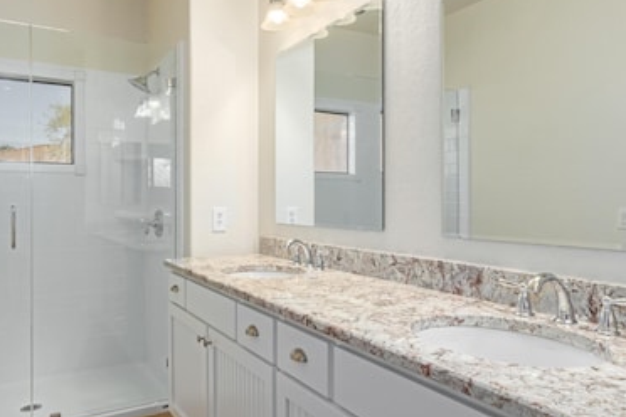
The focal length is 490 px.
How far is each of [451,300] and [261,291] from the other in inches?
21.8

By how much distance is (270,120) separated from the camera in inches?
98.2

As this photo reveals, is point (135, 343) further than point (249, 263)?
Yes

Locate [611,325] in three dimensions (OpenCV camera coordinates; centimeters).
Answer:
(62, 24, 104)

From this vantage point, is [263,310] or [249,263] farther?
[249,263]

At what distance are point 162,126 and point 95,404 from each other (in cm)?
150

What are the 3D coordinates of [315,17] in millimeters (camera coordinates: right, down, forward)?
(9, -840, 2158)

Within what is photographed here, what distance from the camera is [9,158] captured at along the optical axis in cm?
258

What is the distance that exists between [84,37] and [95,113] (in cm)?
41

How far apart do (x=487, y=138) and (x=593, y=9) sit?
0.41m

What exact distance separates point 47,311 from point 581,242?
2.60 m

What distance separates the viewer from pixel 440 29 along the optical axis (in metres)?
1.55

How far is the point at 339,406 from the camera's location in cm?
114

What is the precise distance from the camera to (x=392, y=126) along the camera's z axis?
1748mm

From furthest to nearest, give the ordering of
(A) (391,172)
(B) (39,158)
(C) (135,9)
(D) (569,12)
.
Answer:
(C) (135,9), (B) (39,158), (A) (391,172), (D) (569,12)

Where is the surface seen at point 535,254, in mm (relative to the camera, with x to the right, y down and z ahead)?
(576, 119, 1295)

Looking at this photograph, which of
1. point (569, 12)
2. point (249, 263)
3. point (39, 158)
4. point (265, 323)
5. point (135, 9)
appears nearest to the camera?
point (569, 12)

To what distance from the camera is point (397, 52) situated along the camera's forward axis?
67.8 inches

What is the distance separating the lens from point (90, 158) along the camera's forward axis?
9.03 ft

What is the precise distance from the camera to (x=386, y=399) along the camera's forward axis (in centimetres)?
99

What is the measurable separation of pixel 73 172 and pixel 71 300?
71 centimetres

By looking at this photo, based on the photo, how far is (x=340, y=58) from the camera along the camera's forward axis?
2013mm

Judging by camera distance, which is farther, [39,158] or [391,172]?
[39,158]
